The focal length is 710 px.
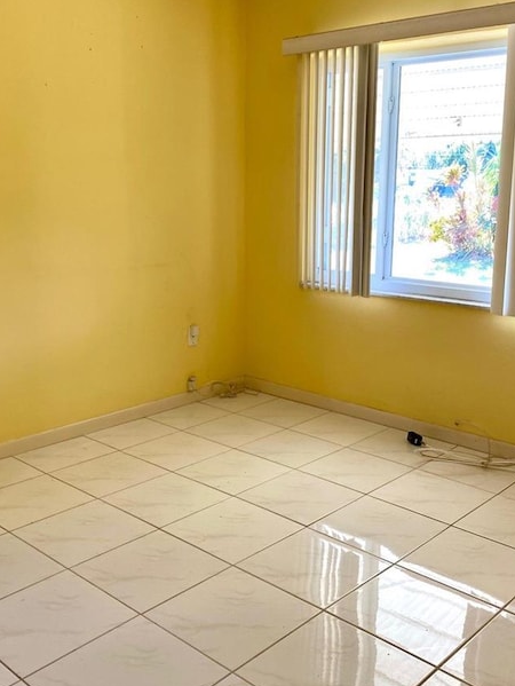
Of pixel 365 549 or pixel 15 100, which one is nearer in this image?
pixel 365 549

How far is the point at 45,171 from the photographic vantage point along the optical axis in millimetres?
3477

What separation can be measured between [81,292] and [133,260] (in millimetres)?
375

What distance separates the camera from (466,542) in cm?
277

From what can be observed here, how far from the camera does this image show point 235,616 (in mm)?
2275

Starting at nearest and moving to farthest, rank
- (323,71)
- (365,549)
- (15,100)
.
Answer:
(365,549), (15,100), (323,71)

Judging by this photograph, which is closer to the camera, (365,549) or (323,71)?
(365,549)

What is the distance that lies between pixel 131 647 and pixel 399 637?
811 millimetres

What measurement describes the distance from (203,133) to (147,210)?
24.8 inches

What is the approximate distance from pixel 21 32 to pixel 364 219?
6.43ft

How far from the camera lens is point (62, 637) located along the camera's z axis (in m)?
2.16

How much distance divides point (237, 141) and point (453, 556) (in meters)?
2.84

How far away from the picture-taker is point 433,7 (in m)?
3.47

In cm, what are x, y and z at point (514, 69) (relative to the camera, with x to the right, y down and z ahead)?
(117, -125, 322)

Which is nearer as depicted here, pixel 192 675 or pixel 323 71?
pixel 192 675

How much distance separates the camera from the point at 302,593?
241cm

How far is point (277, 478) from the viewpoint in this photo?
334 cm

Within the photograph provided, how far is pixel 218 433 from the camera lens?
12.9ft

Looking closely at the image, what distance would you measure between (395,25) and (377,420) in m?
2.12

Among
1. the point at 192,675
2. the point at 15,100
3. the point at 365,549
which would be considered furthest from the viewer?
the point at 15,100

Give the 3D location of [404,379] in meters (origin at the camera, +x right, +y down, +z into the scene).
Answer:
(0.81, 0.20, 3.95)

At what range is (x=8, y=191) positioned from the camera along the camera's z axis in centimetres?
335

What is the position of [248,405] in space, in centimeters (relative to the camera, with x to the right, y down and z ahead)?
(-5, 39, 445)
